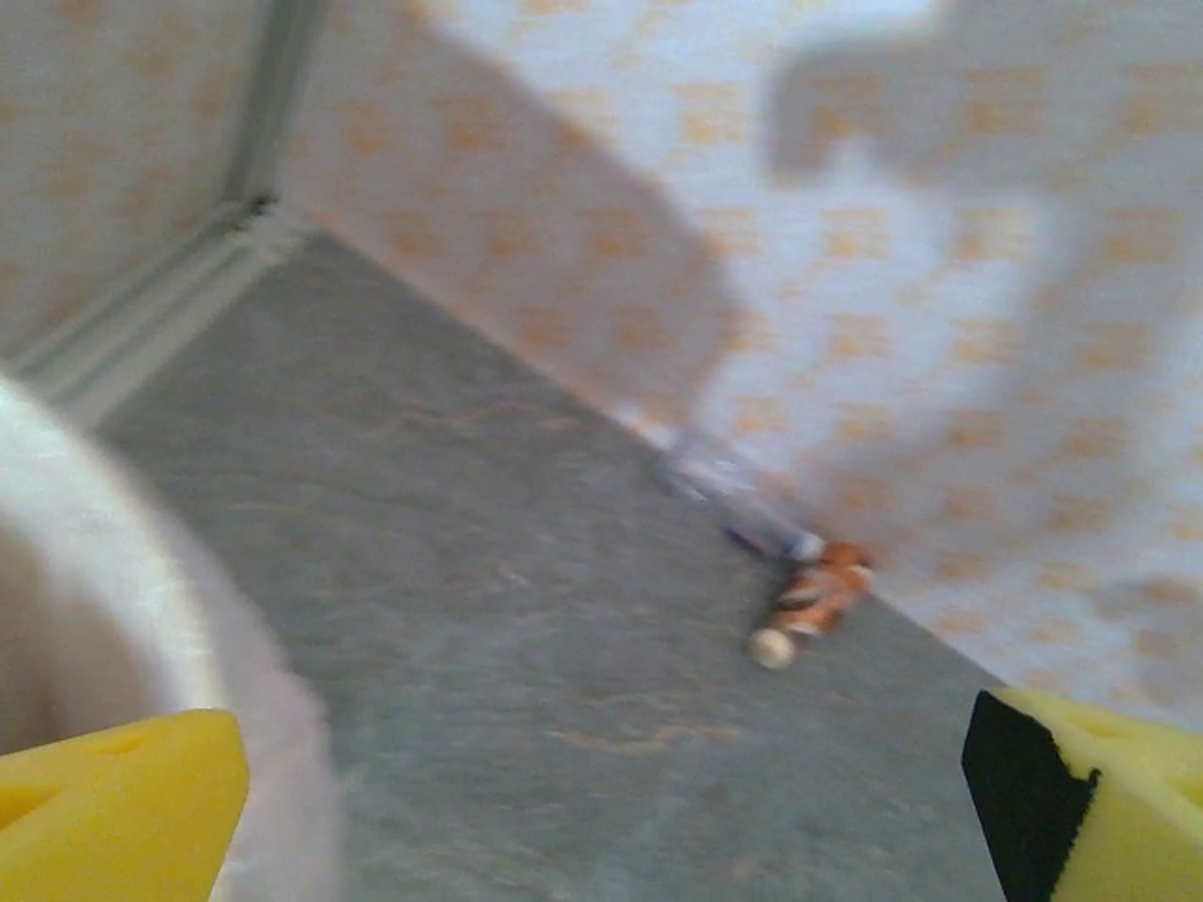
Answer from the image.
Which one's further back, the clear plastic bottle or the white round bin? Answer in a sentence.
The farther one is the clear plastic bottle.
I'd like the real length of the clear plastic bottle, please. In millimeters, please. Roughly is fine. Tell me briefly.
Best guess, 182mm.
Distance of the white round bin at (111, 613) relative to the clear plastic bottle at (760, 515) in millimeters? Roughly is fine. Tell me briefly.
Best guess: 606mm.
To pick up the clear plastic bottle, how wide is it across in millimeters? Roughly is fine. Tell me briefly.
Maybe 65mm.
